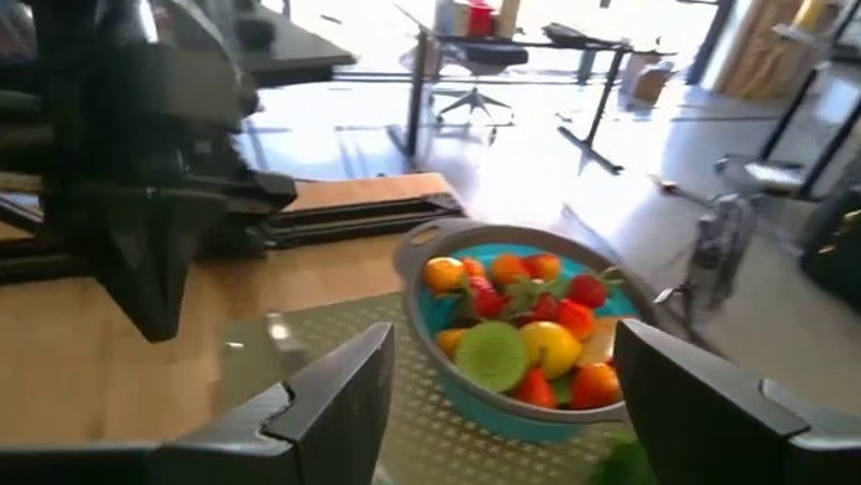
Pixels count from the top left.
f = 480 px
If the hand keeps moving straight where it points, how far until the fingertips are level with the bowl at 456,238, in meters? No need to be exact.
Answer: Estimated 0.29 m.
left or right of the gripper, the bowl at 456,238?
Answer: left
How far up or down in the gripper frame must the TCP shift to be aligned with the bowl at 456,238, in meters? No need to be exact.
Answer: Go 0.07 m down.
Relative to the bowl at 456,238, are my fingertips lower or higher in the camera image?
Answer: In the camera image, the fingertips appear lower than the bowl at 456,238.
